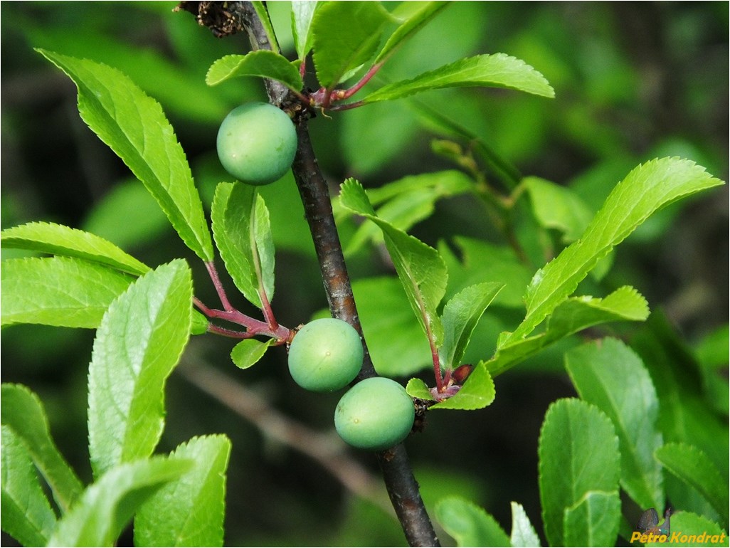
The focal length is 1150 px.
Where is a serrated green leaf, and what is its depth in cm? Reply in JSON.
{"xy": [136, 364], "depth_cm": 15.9}
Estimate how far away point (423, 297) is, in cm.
16.9
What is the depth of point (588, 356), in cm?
20.9
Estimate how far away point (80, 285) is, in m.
0.17
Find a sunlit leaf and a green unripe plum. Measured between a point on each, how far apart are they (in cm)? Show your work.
Sunlit leaf: pixel (139, 143), depth ~ 17.4 cm
Green unripe plum: pixel (257, 143), depth ~ 16.0 cm
Gap in the image plane ~ 1.9 cm
Depth gap = 17.4 - 16.0 = 1.4 cm
Distance = sqrt(gap in the image plane**2 + depth gap**2) = sqrt(1.9**2 + 1.4**2) = 2.4 cm
